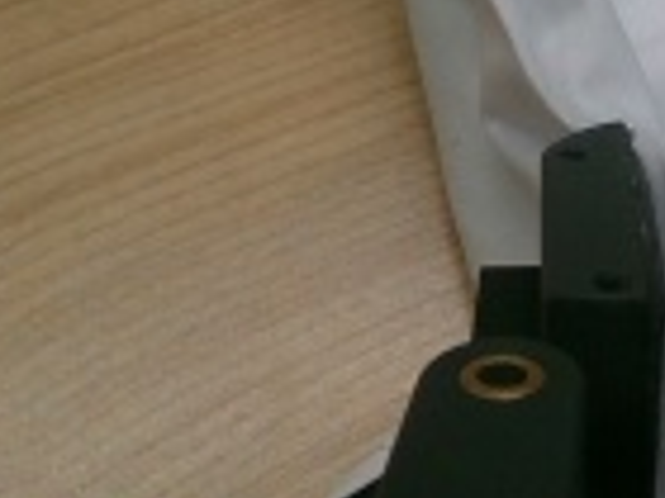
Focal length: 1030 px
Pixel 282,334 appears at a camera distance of 13.2 centimeters.
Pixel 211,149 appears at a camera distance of 14.2 centimeters.
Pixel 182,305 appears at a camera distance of 13.4 centimeters.
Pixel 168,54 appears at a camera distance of 14.7 centimeters.
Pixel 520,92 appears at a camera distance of 11.6 centimeters.
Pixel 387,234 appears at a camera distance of 13.5 centimeters.
